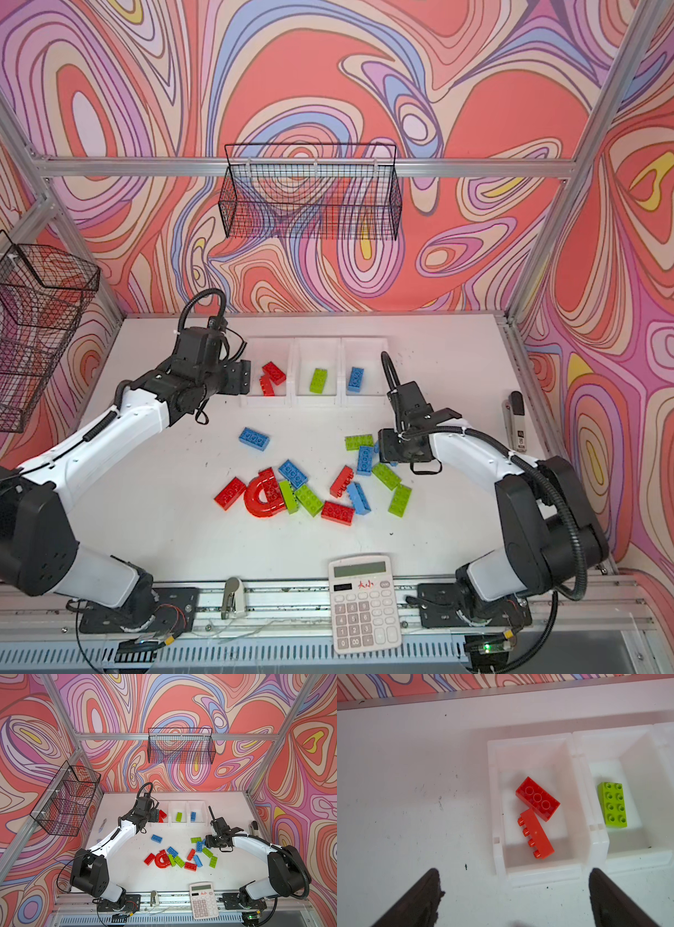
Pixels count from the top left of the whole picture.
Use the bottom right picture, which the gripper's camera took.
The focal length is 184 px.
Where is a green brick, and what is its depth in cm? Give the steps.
Pixel: (612, 804)
Opposite edges: (608, 782), (615, 827)
Size in pixels = sqrt((615 - 608)^2 + (827 - 782)^2) = 46 px
Physical size ≈ 6.6 cm
Distance from the camera = focal length * physical size / size in pixels = 184 * 6.6 / 46 = 26.4 cm
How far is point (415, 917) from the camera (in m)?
0.073
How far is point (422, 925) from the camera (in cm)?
8.0
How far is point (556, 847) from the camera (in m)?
0.277
